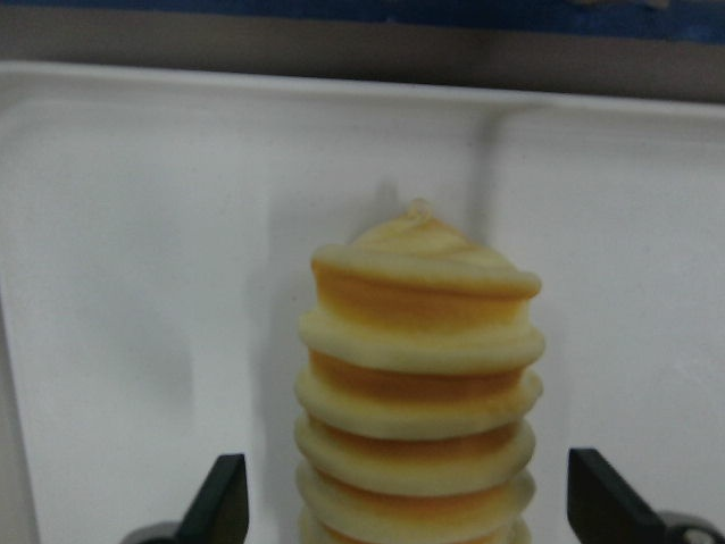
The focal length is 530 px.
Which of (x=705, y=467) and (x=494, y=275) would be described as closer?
(x=494, y=275)

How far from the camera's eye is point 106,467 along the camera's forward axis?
18.2 cm

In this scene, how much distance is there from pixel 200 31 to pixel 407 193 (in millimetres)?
71

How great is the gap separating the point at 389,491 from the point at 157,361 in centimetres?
8.8

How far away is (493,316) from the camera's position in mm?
125

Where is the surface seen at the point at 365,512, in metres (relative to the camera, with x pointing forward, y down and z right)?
(0.129, 0.059, 0.001)

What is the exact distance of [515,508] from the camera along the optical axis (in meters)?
0.14

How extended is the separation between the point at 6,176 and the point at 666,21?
0.19m

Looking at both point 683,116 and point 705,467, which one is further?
point 705,467

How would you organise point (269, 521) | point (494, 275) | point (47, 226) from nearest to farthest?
point (494, 275), point (47, 226), point (269, 521)

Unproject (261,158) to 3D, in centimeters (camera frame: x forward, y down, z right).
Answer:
(14.9, -3.2, -2.8)

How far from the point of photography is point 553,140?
144 millimetres

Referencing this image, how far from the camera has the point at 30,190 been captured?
15.4 centimetres

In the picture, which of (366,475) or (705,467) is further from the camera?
(705,467)

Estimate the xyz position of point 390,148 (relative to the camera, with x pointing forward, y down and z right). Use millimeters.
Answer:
(147, -34, 8)

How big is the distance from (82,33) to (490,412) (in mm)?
145

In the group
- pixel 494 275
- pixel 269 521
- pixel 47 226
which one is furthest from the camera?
pixel 269 521

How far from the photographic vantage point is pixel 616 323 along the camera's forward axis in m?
0.16

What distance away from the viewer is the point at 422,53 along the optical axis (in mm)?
140

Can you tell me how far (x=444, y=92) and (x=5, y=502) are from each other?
19.8cm

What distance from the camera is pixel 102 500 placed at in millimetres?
186

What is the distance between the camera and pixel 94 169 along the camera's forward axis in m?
0.15
